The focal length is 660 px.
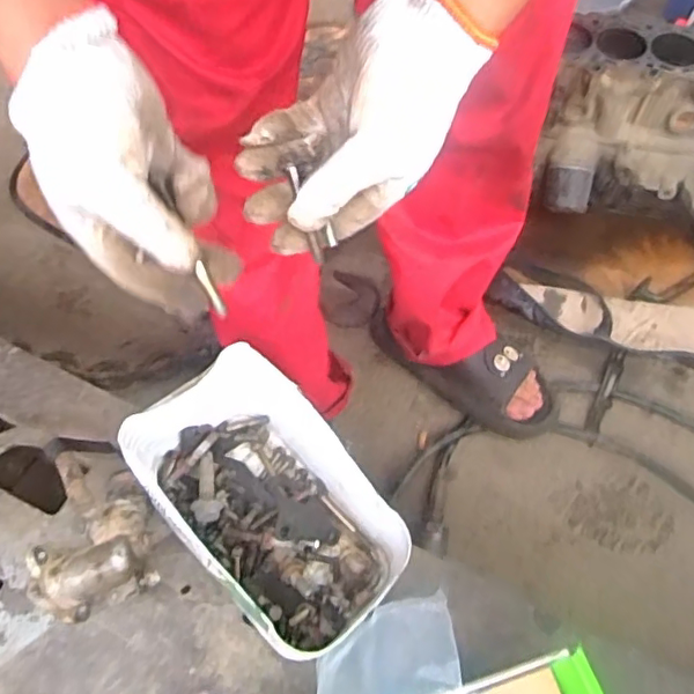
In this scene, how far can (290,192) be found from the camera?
404mm

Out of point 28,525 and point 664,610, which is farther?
point 664,610

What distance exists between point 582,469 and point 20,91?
0.734 metres

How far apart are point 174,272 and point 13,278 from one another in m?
0.709

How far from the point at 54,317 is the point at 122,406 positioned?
454 millimetres

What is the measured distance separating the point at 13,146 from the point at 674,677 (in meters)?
1.191

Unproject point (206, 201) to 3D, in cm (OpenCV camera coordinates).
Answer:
(-8.1, -8.3, 37.9)

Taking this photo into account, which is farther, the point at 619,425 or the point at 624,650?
the point at 619,425

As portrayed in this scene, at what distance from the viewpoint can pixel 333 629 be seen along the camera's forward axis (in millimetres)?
486

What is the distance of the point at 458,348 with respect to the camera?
0.816 meters

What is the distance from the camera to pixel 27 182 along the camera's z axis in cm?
109.9

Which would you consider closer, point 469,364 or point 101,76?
point 101,76

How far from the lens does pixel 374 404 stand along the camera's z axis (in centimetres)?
88.8

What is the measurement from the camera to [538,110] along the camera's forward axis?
1.867 ft

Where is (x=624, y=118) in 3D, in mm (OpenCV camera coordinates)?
(402, -332, 957)

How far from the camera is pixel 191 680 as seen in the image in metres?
0.481

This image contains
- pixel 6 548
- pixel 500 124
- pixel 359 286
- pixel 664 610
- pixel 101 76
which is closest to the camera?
pixel 101 76

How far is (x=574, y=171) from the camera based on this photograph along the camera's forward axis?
0.988 metres

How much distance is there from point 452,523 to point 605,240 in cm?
52.6

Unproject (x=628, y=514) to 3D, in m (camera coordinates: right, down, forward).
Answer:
(0.338, 0.200, 0.791)

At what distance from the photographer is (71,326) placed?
94.4cm

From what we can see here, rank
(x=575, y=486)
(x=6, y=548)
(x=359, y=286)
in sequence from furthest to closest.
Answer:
(x=359, y=286)
(x=575, y=486)
(x=6, y=548)

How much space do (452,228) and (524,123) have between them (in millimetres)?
157
